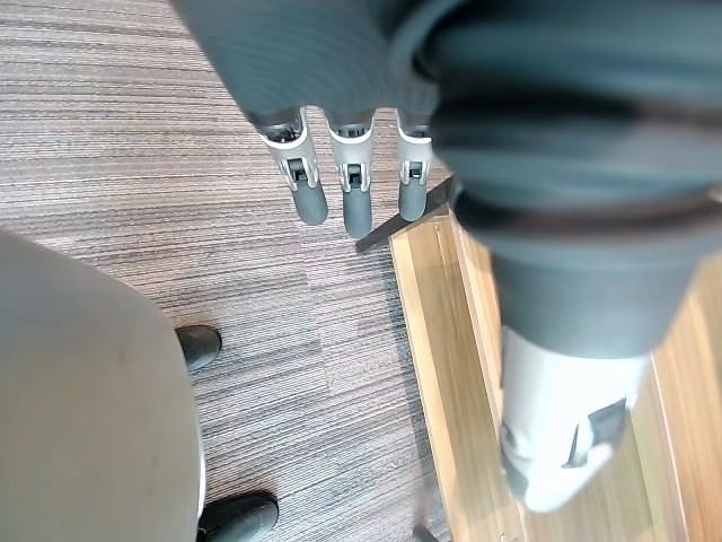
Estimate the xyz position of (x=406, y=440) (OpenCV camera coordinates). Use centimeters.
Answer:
(6.6, 29.0, 61.7)

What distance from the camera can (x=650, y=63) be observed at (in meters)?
0.04

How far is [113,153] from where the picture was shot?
48.1 cm

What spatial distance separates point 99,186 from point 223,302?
0.23 meters

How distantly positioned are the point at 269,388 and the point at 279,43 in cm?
53.3

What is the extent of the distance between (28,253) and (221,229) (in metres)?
0.42

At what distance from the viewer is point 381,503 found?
587 mm

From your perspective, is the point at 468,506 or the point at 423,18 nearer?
the point at 423,18

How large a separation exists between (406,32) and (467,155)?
23 mm

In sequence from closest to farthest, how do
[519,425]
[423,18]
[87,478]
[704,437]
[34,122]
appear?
[423,18] < [519,425] < [87,478] < [704,437] < [34,122]

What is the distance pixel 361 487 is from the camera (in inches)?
22.67

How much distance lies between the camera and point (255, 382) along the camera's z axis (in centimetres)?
52.6

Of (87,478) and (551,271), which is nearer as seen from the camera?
(551,271)

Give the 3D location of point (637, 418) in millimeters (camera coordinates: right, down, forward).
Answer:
(210, 108, 267)

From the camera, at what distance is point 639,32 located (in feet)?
0.14

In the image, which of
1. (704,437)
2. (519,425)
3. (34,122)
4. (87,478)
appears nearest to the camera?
(519,425)

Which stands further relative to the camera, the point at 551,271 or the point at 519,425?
the point at 519,425

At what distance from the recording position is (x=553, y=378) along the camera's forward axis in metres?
0.07

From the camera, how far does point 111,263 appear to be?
1.537ft

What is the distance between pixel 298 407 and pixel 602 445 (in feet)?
1.73

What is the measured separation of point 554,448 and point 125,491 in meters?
0.14

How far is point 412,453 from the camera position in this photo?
0.62 meters

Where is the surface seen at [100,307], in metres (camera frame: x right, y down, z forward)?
(-0.113, 0.011, 0.143)
